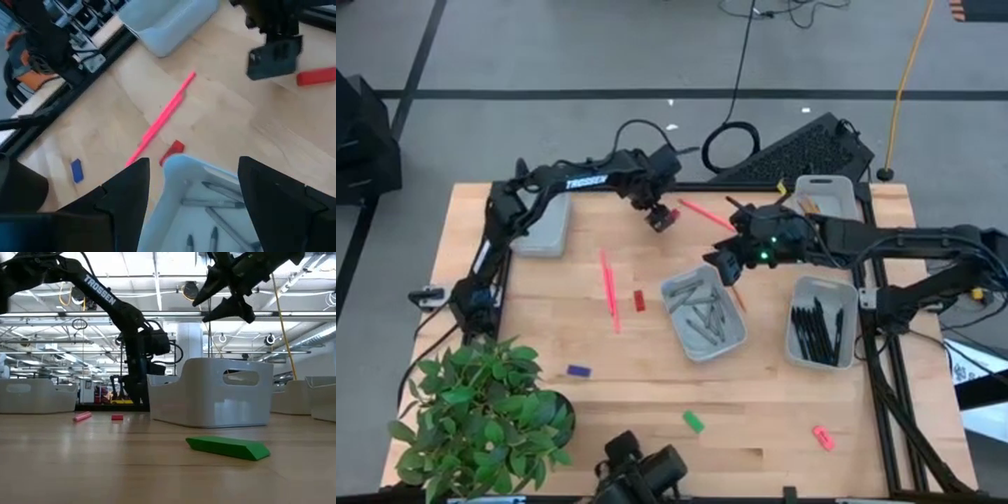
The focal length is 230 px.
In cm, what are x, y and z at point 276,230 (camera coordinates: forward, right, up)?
(7.3, 3.6, -3.5)

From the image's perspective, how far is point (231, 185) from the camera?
0.275m

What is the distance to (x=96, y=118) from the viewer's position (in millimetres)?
504

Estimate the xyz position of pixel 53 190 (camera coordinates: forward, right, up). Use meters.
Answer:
(0.462, -0.234, -0.132)

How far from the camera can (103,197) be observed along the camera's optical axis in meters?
0.065

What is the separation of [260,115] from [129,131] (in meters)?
0.239

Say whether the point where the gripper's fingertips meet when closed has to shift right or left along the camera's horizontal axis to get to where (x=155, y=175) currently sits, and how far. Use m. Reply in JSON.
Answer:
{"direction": "left", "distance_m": 0.033}

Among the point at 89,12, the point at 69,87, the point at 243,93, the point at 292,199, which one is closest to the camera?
the point at 292,199

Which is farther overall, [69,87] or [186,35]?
[69,87]

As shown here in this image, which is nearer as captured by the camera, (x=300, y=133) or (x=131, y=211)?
(x=131, y=211)

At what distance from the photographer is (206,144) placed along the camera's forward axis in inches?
13.68

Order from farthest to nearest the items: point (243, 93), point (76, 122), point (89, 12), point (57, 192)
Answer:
point (89, 12) > point (76, 122) > point (57, 192) > point (243, 93)

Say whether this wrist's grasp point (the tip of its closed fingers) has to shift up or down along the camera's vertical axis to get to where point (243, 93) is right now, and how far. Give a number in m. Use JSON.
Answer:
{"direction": "up", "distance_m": 0.070}

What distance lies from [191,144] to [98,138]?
21.3 cm

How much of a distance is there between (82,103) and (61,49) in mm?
131

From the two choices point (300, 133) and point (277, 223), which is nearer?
point (277, 223)

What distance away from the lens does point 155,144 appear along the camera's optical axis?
15.50 inches

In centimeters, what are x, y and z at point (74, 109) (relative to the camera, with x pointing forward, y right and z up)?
(56.4, -23.4, 4.2)

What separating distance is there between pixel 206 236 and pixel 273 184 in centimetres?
24.3

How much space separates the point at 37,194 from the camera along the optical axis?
44.7 cm

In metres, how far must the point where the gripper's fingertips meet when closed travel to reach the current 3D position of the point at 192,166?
0.171

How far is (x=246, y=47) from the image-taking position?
0.397 metres

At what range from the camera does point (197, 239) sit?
0.288m

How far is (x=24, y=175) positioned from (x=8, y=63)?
6.805 ft

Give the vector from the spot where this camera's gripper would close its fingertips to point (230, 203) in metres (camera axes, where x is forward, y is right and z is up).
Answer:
(0.176, 0.067, -0.080)

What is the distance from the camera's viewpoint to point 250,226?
266 mm

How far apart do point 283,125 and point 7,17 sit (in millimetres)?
2597
